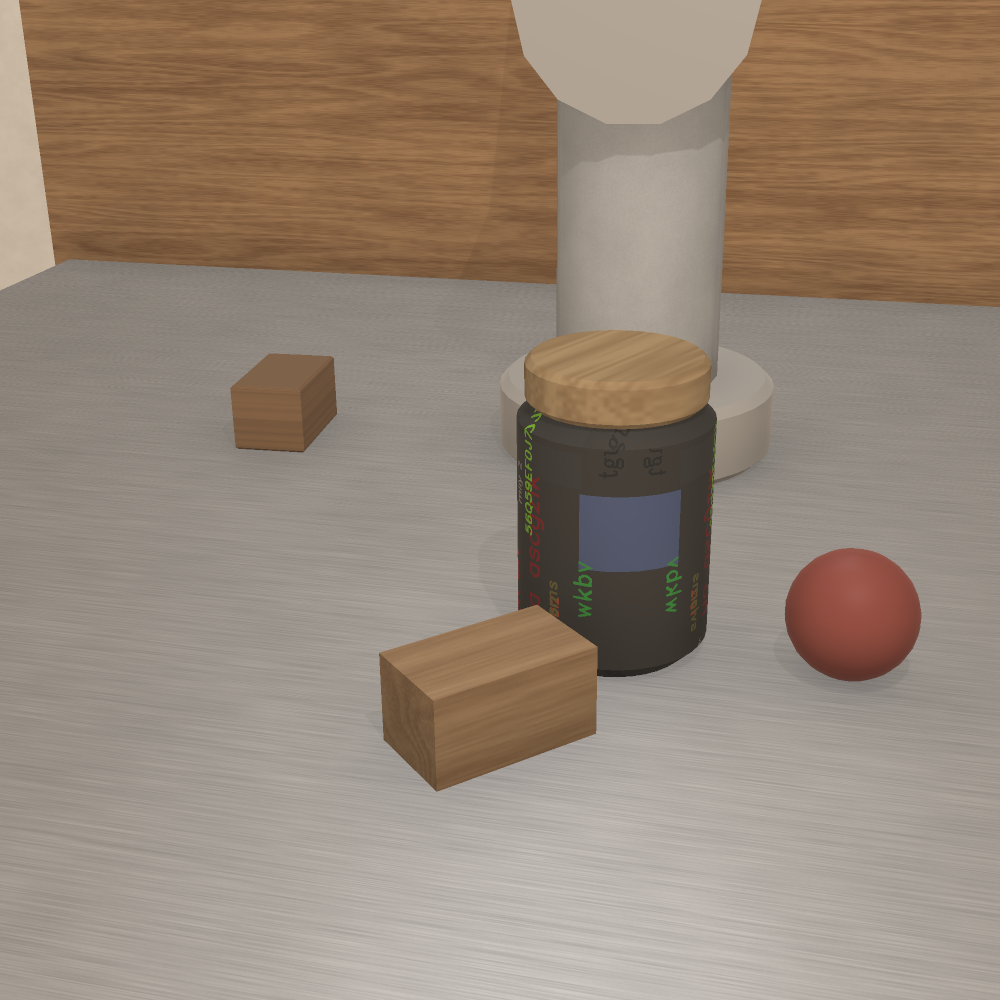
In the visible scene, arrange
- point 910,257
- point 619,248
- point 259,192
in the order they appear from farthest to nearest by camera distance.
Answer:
point 259,192 → point 910,257 → point 619,248

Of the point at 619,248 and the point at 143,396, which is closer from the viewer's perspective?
the point at 619,248

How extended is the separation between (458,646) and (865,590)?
0.417ft

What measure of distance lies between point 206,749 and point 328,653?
0.07 metres

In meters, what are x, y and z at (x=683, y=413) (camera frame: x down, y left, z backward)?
(-0.026, -0.056, -0.433)

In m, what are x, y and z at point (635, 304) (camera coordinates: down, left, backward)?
(-0.083, -0.057, -0.600)

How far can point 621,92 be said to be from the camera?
552 millimetres

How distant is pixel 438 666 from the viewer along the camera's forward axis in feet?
1.36

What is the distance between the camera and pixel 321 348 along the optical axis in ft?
2.65

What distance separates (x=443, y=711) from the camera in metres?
0.40

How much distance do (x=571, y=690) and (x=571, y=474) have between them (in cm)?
6.6

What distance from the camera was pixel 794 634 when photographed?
1.486 feet

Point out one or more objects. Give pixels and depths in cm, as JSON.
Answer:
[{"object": "block", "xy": [488, 695], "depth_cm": 40.6}]

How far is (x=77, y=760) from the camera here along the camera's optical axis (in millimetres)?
425

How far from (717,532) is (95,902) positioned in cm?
29.5

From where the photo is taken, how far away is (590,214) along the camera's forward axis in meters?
0.59

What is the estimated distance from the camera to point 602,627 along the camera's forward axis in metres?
0.45

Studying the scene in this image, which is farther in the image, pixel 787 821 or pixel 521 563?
pixel 521 563
